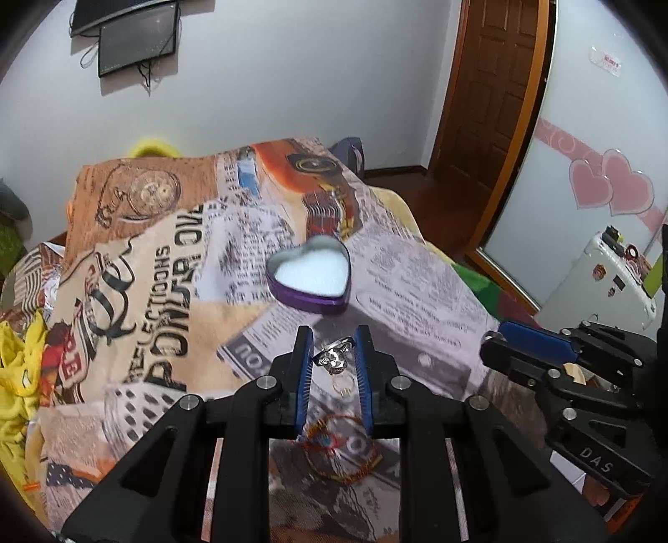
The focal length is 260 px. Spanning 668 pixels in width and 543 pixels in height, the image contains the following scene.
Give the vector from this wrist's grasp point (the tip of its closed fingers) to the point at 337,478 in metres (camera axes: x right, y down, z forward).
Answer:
(0.002, 0.121, 0.014)

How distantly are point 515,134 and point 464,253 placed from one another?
2.324 feet

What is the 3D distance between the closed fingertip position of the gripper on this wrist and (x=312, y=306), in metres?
0.144

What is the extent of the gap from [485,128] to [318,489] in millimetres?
2046

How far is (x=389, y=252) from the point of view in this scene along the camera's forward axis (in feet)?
1.177

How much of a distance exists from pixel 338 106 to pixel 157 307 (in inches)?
60.68

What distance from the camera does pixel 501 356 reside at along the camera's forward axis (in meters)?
0.115

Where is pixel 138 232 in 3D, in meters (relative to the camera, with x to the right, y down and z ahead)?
(-0.360, -0.067, 0.366)

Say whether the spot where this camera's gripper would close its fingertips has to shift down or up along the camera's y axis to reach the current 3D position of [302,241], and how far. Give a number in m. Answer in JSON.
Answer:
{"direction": "up", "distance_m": 0.074}

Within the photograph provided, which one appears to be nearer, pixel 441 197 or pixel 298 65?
pixel 298 65

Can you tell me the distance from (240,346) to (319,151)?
0.625 meters

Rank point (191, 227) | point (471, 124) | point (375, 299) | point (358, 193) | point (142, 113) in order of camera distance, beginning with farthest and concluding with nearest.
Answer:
point (471, 124), point (142, 113), point (358, 193), point (191, 227), point (375, 299)

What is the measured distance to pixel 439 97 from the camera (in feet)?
5.288

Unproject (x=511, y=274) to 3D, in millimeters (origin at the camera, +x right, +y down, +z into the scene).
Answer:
(896, 28, 1085)

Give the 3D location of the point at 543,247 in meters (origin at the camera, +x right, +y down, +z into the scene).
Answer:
(0.949, -0.100, 0.879)

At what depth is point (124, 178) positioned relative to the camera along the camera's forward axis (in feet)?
1.320

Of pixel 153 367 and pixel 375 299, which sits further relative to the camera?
pixel 375 299

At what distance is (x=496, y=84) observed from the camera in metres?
1.157

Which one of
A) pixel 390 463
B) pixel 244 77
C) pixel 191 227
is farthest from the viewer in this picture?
pixel 244 77

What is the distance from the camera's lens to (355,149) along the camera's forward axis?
1.356 metres

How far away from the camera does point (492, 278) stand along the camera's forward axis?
116.5 cm

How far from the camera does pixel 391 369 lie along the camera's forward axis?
89 millimetres

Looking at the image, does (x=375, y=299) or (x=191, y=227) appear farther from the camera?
(x=191, y=227)

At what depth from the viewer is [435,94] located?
1.610 m

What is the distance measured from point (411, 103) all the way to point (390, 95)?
22.8 centimetres

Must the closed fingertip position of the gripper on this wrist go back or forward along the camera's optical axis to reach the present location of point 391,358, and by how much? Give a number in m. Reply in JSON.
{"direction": "back", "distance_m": 0.035}

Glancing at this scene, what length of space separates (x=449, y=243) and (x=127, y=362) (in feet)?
5.136
